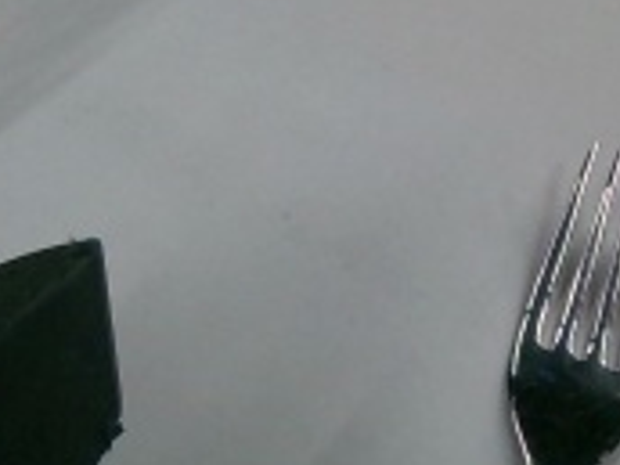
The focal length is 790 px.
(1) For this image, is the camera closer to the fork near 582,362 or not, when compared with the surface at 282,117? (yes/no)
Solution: Yes.
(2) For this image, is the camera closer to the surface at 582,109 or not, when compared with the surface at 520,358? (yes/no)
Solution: No.
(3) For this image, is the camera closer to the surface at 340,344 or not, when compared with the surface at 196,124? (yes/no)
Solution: Yes.
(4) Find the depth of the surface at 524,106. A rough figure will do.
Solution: 183 mm from the camera.
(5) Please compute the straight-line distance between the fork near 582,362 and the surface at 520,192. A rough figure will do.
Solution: Approximately 42 mm.
